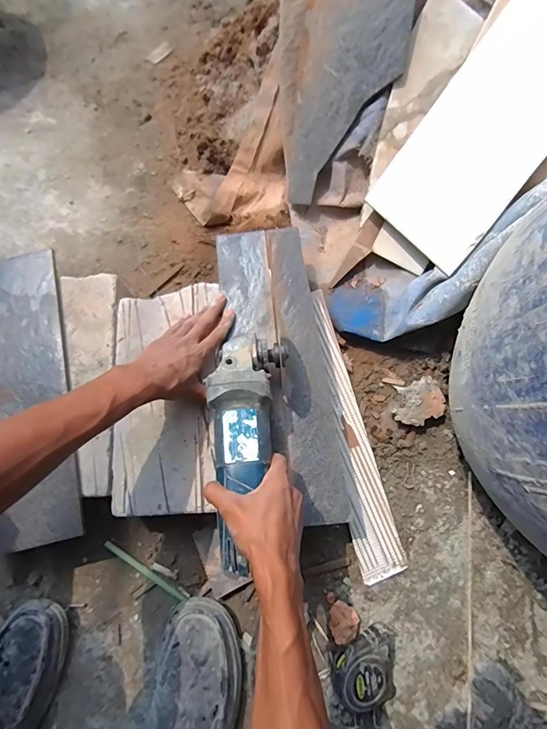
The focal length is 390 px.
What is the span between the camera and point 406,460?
1.759 ft

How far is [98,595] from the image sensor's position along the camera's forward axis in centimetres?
51.8

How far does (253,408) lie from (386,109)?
447mm

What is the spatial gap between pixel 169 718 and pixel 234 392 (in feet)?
1.170

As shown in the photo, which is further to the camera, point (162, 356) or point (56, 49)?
point (56, 49)

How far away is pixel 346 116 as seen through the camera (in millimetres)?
558

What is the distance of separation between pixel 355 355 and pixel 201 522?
0.324 metres

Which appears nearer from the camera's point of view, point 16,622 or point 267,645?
point 267,645

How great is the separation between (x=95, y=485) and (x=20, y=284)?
30.4 centimetres

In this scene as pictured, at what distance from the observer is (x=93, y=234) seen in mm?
687

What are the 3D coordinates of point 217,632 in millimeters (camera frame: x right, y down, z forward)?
(-66, 324, 464)

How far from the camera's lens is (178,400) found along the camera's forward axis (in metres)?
0.513

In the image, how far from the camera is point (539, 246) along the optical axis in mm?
303

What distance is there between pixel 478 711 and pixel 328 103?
797mm

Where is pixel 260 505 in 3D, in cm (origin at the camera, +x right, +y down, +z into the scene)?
(-1.2, 13.5, 37.2)

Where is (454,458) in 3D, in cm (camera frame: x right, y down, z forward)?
(25.0, 13.0, 52.9)

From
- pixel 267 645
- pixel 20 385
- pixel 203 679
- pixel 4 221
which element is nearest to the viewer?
pixel 267 645

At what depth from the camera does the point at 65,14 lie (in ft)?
3.255

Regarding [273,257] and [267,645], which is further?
[273,257]

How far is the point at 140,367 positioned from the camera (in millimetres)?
438

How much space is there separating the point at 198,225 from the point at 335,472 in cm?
46.2

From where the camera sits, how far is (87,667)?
0.485 meters

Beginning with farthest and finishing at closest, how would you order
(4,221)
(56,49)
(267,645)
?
(56,49)
(4,221)
(267,645)
